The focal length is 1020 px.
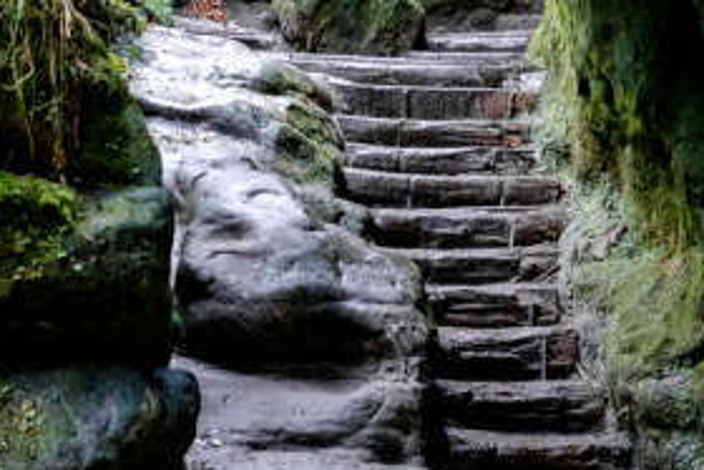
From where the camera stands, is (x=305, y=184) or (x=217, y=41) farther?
(x=217, y=41)

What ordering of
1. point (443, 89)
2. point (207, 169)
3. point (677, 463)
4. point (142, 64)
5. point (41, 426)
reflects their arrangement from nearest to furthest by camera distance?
point (41, 426)
point (677, 463)
point (207, 169)
point (142, 64)
point (443, 89)

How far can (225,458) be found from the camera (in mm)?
5729

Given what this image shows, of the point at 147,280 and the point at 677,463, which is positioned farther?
the point at 677,463

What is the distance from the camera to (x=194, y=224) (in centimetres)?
680

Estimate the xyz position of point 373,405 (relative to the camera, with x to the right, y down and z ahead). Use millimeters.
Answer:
(134, 1011, 6116)

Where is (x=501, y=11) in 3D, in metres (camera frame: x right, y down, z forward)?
(2.20, -3.31, 14.93)

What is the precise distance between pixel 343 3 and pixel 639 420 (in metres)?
7.14

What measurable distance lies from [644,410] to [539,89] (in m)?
4.74

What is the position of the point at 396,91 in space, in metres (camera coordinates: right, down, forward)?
(0.45, -1.45, 10.39)

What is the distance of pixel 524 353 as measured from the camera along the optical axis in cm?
726

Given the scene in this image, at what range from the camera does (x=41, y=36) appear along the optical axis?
11.4ft

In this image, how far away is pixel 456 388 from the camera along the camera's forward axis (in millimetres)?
6867

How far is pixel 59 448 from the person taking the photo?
11.0 feet

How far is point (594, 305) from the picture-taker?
7483 mm

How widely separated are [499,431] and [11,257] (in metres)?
4.13

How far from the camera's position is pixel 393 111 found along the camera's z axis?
10373 millimetres

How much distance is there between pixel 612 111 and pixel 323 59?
437 cm

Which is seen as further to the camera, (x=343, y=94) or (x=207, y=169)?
(x=343, y=94)

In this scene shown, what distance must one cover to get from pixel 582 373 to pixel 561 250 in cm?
132

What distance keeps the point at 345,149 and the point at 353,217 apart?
1.55 metres

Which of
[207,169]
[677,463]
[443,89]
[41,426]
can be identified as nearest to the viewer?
[41,426]

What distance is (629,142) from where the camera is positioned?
763cm
